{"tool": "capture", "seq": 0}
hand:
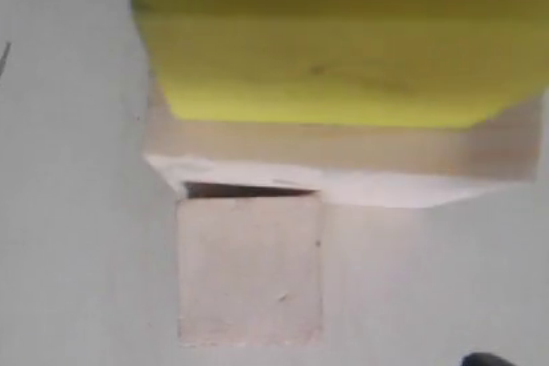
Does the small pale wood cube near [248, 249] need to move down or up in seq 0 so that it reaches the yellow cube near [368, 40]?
up
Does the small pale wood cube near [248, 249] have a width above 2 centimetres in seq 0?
Yes.
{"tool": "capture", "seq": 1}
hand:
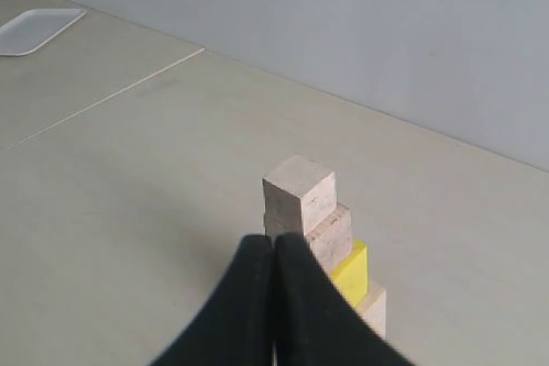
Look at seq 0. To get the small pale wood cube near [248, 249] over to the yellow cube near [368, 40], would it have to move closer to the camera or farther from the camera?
closer
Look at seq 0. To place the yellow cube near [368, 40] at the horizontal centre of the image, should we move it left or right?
left
